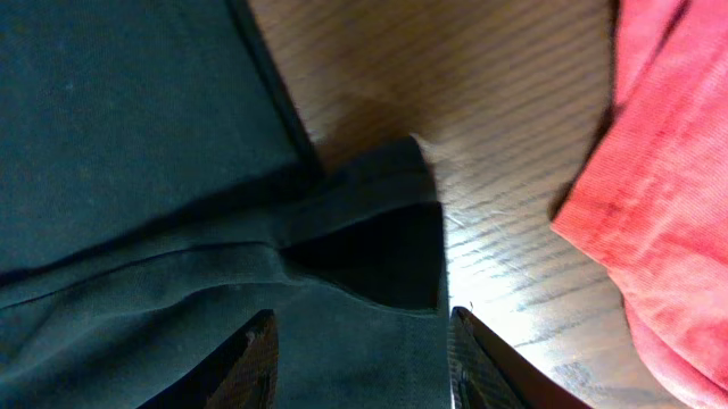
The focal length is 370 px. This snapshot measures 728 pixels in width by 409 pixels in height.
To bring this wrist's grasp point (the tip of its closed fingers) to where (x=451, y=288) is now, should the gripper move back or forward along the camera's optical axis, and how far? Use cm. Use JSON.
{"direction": "forward", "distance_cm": 4.8}

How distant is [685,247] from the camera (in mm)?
118

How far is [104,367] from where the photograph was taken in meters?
0.17

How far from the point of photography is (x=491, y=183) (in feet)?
0.41

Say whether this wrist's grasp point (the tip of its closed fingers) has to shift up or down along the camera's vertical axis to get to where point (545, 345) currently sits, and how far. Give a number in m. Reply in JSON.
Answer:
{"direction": "down", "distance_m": 0.023}

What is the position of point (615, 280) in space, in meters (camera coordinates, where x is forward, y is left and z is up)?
(0.121, -0.085, -0.026)

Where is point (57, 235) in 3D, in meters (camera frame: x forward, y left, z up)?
(0.148, 0.123, -0.013)

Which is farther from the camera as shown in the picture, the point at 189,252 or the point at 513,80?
the point at 189,252

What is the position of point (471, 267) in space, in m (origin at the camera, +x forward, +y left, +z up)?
(0.138, -0.041, -0.024)

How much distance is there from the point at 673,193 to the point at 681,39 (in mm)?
44

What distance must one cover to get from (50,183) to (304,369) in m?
0.13

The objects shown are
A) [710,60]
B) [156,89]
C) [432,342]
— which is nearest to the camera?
[710,60]

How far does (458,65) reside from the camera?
0.11 m

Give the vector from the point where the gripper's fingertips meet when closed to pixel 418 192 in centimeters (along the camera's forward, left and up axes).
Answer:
(2.9, -1.9, 3.8)

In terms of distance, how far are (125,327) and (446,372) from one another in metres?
0.14

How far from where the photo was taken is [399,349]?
0.15 meters

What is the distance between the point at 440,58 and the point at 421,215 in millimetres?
50

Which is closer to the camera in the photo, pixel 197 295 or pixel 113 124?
pixel 113 124

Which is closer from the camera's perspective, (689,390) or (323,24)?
(323,24)

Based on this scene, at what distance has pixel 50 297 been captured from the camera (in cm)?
15.7

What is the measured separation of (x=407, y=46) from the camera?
0.11 m

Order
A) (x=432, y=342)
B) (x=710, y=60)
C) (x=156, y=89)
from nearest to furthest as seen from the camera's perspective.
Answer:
1. (x=710, y=60)
2. (x=156, y=89)
3. (x=432, y=342)

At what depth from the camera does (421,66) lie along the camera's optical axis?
0.11m

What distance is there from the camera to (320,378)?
0.16 m

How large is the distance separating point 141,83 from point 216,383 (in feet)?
0.35

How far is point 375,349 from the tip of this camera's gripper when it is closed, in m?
0.07
